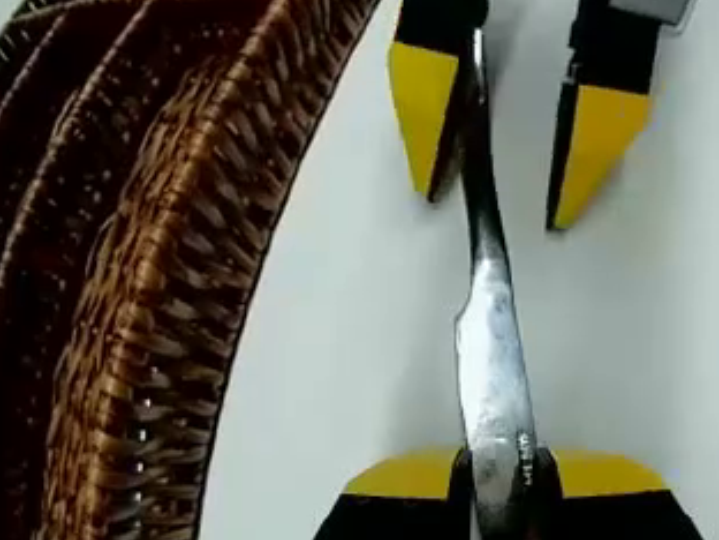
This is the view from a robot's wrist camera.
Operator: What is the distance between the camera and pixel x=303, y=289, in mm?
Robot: About 167 millimetres from the camera.
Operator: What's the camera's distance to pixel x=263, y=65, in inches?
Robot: The depth is 5.9 inches.
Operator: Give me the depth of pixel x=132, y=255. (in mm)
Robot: Roughly 186 millimetres from the viewpoint.
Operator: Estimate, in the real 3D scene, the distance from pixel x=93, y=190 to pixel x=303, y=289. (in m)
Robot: I'd say 0.105 metres.
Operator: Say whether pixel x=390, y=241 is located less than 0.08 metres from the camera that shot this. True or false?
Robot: False.
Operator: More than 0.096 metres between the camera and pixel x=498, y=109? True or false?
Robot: True.
